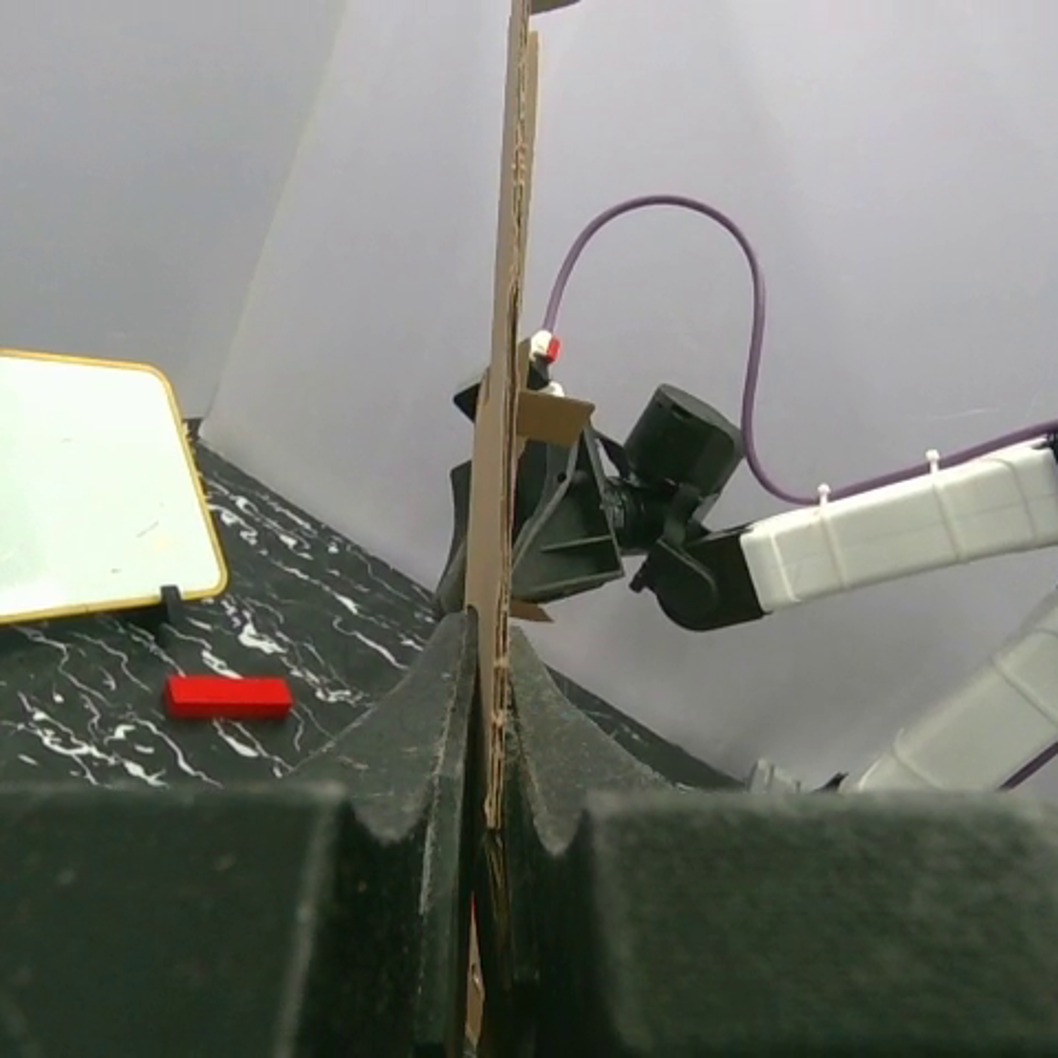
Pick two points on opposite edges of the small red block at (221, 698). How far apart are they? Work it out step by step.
Physical size ≈ 8.8 cm
Endpoints: (166, 698), (289, 698)
Size in the image = 289 − 166 = 123 px
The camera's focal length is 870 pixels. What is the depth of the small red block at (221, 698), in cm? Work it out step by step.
Distance from the camera = focal length × physical size / size in the image = 870 × 8.8 / 123 = 62.2 cm
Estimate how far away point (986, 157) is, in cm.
68.6
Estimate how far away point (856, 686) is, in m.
0.82
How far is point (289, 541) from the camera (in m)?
0.88
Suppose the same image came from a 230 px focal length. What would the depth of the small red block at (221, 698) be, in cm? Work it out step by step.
Distance from the camera = focal length × physical size / size in the image = 230 × 8.8 / 123 = 16.5 cm
